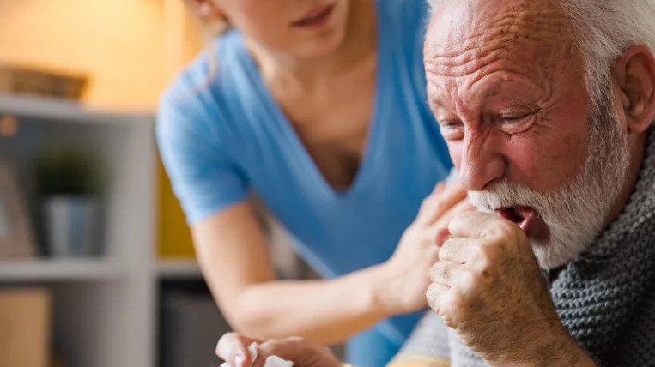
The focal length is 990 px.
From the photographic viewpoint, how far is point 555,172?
3.48ft

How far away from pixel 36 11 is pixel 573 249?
241 centimetres

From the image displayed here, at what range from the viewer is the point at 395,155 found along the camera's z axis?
1.70 metres

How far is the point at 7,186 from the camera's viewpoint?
265 centimetres

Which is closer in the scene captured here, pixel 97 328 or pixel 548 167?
pixel 548 167

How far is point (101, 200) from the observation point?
2.88m

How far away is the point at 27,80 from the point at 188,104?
995 mm

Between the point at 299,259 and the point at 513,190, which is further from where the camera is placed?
the point at 299,259

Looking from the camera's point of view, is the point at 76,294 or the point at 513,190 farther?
the point at 76,294

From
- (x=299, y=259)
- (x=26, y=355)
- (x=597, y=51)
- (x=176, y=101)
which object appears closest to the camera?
(x=597, y=51)

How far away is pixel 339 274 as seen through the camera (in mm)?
1904

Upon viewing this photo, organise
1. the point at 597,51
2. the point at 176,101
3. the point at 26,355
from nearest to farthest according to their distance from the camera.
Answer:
the point at 597,51, the point at 176,101, the point at 26,355

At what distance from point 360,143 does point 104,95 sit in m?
1.76

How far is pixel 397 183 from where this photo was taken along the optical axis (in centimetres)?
173

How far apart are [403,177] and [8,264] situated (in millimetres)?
1244

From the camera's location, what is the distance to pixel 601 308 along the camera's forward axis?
3.59 ft

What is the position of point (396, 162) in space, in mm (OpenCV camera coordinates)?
(119, -36, 1711)

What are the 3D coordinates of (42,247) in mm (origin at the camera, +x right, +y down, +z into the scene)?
(-794, 178, 2790)

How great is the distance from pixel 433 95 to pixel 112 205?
1898mm

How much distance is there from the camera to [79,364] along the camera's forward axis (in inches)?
115

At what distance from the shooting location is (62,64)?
3224 mm

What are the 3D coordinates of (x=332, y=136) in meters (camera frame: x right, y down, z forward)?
(0.01, -0.08, 1.78)

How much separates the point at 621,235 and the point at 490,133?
192 millimetres
